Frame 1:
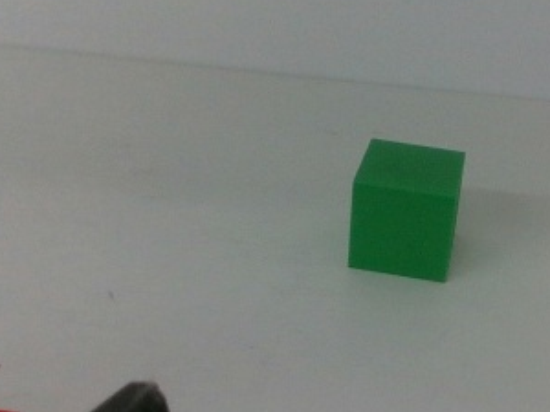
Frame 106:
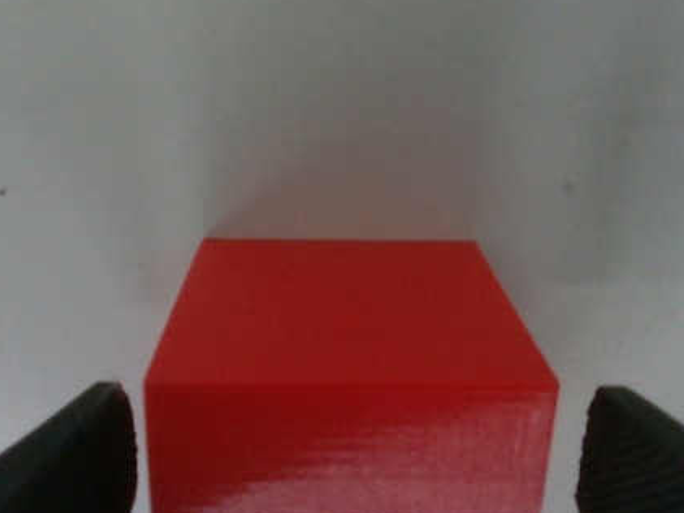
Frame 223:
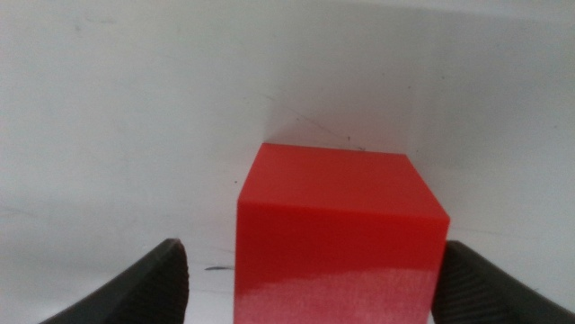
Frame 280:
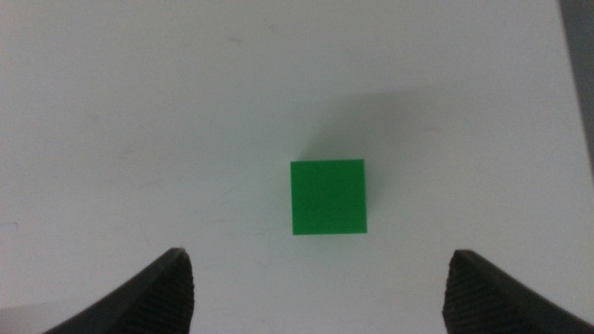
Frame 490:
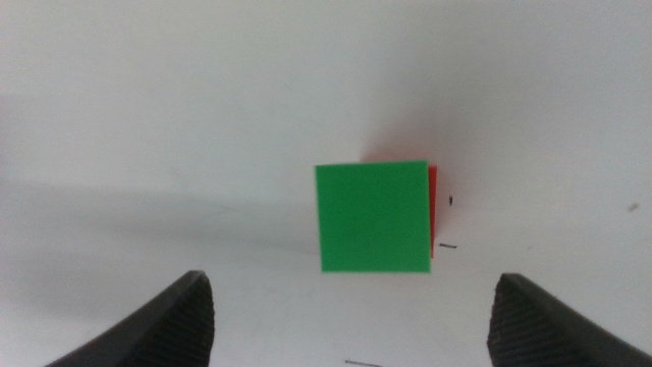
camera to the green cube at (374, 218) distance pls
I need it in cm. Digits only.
22
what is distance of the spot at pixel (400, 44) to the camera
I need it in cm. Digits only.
31
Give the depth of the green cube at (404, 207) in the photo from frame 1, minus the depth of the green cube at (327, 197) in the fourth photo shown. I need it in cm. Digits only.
12
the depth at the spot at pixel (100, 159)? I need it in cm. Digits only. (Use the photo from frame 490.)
37
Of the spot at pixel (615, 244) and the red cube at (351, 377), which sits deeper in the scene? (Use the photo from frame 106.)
spot at pixel (615, 244)
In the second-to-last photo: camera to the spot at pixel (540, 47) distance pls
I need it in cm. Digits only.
32
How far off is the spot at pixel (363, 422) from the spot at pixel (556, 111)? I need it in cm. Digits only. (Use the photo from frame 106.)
7
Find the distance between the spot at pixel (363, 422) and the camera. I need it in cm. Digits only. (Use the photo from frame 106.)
10
